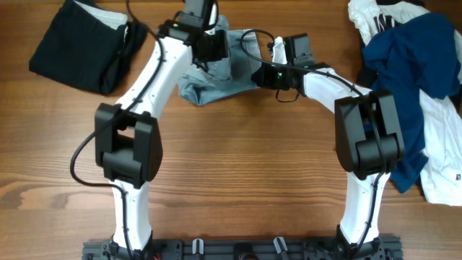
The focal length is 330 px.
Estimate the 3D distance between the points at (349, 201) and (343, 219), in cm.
6.8
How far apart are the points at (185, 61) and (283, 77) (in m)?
0.326
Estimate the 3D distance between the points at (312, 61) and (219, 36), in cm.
23.1
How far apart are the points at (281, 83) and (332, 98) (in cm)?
25.3
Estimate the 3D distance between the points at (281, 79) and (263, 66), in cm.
6.1
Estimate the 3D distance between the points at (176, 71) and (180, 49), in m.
0.039
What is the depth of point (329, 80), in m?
0.651
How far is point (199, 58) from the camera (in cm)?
79.8
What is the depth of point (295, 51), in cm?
78.2
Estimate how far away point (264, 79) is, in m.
0.869
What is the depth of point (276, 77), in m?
0.865
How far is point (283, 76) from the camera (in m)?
0.845
